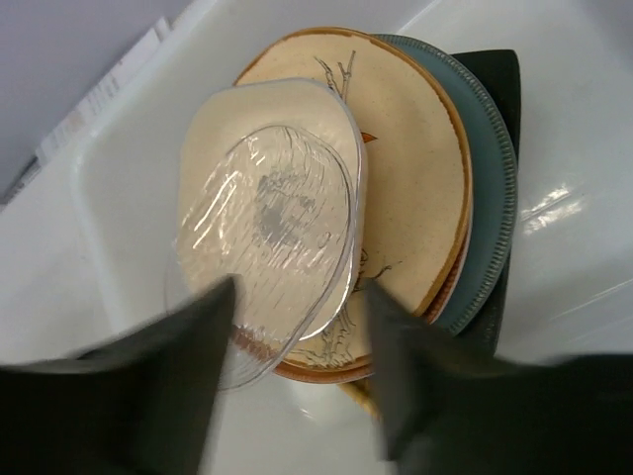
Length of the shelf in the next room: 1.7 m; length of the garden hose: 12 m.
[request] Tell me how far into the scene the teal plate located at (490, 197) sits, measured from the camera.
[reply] ~19.4cm
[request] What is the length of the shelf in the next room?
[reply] 1.7 m
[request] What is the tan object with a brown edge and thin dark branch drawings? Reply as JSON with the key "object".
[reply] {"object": "plate"}
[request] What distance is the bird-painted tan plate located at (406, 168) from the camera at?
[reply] ~19.8cm
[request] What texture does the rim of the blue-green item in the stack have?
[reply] Its rim has a ridged, beaded texture.
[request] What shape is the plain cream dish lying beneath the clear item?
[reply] It is rectangular with rounded corners.
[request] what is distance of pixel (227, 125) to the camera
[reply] ~22.5cm
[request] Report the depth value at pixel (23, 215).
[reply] ~59.7cm
